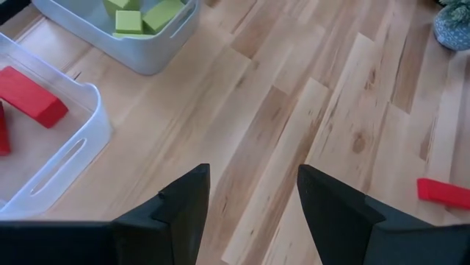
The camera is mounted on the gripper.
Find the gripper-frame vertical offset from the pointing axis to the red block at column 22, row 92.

Up 14 mm.

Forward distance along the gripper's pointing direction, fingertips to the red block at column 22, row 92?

~140 mm.

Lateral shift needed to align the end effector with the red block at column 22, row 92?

Left 226 mm.

